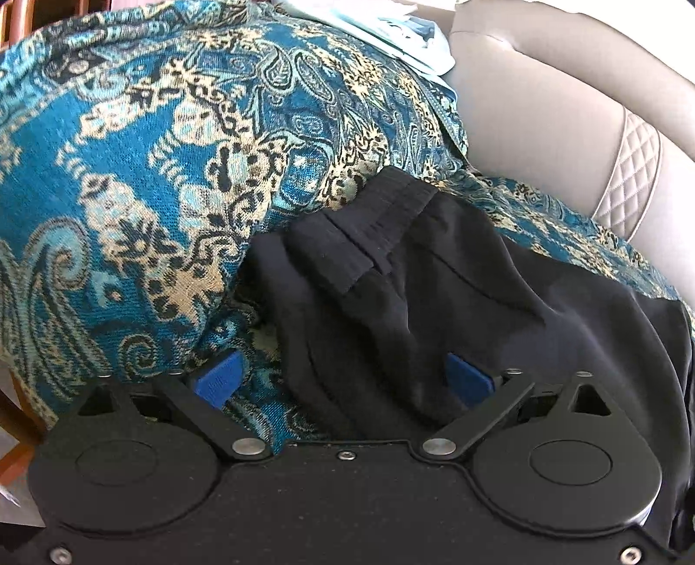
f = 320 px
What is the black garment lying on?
It is lying on a patterned fabric spread over the seat.

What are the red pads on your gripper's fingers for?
The pads on my gripper's fingers look blue, not red, and seem to be for gripping things.

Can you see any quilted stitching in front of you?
Yes, on the backrest.

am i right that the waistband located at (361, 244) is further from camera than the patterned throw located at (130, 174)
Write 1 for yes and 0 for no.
1

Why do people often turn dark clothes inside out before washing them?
To help reduce fading.

